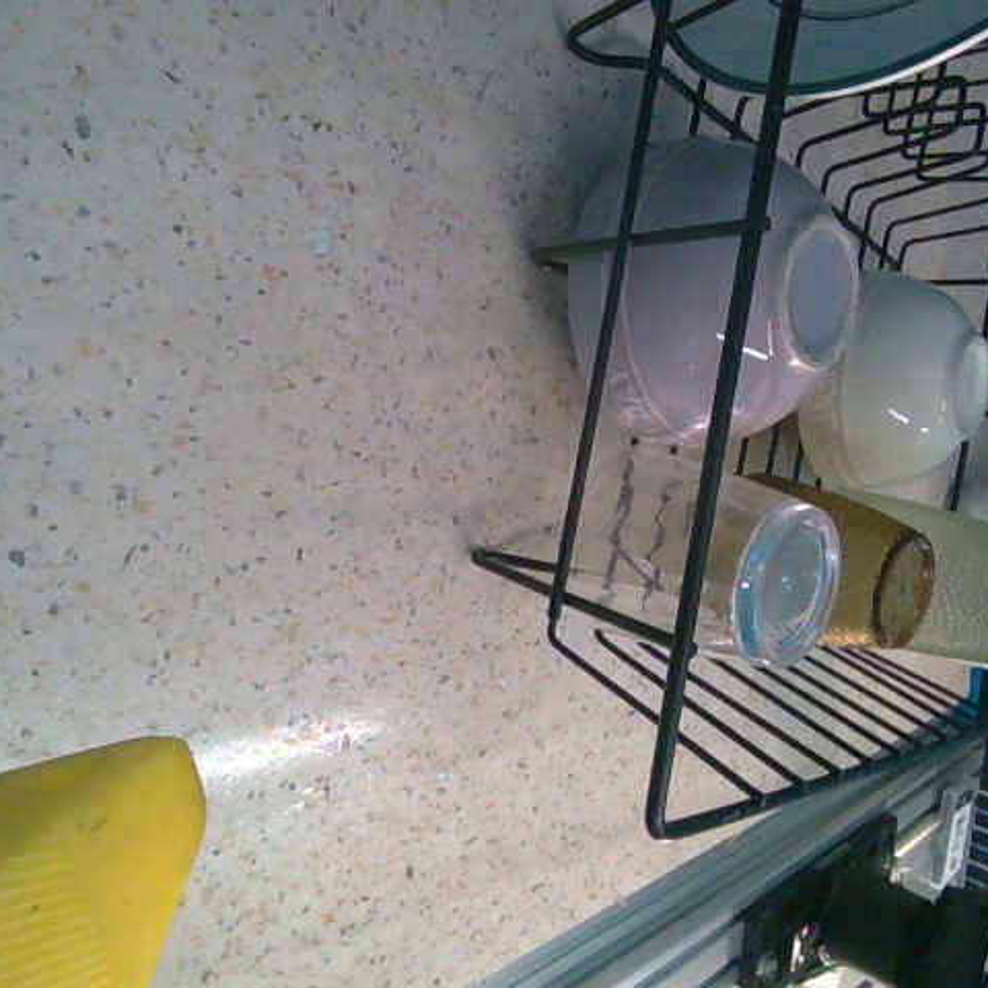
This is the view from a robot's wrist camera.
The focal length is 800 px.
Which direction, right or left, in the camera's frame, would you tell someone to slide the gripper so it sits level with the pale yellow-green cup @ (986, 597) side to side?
right
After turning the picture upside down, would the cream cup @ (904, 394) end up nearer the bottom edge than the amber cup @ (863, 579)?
yes
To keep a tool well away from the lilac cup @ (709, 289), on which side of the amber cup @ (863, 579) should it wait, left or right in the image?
right
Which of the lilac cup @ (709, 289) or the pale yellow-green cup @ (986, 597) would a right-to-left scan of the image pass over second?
the lilac cup
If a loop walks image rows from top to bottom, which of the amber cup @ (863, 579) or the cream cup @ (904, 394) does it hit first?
the cream cup
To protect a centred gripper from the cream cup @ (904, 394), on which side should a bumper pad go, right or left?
right
